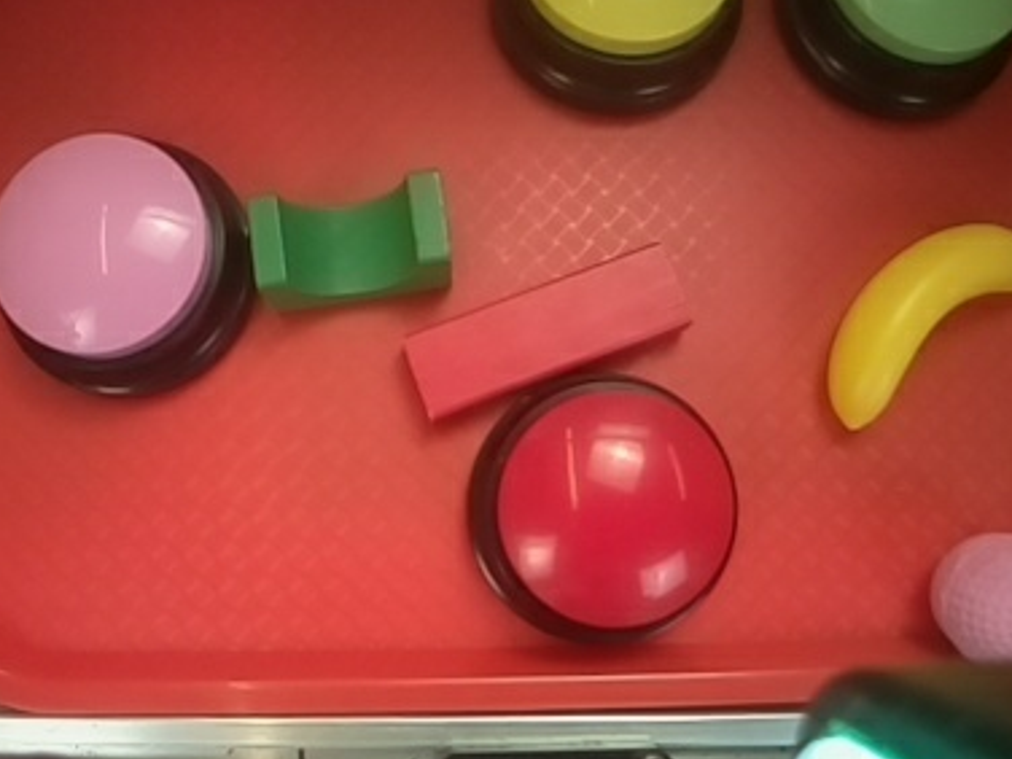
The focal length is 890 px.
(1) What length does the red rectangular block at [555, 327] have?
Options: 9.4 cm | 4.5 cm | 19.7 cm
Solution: 9.4 cm
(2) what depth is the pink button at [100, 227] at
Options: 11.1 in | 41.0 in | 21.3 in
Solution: 11.1 in
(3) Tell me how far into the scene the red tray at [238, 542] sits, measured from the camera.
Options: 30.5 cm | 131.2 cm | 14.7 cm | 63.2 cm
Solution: 30.5 cm
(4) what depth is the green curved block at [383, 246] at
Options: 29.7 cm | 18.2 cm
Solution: 29.7 cm
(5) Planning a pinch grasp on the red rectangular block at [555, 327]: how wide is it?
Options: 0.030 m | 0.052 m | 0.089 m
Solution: 0.030 m
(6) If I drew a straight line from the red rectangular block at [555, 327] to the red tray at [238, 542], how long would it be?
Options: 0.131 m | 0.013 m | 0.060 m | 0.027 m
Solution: 0.131 m
